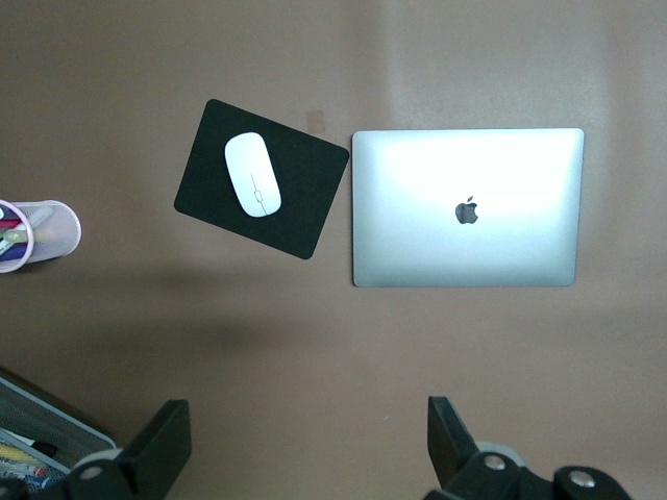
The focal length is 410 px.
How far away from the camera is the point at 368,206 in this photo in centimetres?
54.9

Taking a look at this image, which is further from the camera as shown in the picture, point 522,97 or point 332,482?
point 332,482

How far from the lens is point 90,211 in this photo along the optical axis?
575 millimetres

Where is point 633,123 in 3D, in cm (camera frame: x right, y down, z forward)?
(38.8, -17.2, 52.4)

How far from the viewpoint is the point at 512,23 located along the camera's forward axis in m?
0.514

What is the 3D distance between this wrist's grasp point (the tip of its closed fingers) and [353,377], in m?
0.445

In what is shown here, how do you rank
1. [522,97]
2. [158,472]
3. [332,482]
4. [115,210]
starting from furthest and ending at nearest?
[332,482]
[115,210]
[522,97]
[158,472]

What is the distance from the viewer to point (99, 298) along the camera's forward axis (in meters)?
0.593

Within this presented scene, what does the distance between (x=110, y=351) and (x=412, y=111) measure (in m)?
0.558

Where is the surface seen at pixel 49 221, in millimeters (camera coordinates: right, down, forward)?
(-387, -45, 539)

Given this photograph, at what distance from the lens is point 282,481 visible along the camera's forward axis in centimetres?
62.1

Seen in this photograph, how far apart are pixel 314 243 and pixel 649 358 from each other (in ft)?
1.648

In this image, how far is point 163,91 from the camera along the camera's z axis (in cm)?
54.7

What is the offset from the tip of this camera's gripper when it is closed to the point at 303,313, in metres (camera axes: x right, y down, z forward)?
(-0.037, 0.022, 0.417)

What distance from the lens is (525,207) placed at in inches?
21.25

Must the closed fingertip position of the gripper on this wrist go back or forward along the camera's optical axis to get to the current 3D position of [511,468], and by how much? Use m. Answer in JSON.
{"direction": "back", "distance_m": 0.062}

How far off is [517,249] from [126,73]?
1.916ft

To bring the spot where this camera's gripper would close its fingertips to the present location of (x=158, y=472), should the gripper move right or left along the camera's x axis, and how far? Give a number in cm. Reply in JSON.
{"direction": "left", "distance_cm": 4.4}

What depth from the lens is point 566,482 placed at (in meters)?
0.094

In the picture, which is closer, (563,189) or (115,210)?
(563,189)

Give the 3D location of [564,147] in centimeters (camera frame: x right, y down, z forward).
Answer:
(30.0, -14.1, 52.7)

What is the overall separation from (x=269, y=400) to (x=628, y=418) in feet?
1.723

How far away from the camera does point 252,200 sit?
0.542m

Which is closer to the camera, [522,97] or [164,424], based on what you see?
[164,424]

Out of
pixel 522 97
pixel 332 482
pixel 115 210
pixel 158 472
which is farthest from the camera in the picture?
pixel 332 482

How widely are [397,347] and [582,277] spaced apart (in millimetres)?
273

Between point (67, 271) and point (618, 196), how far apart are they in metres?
0.784
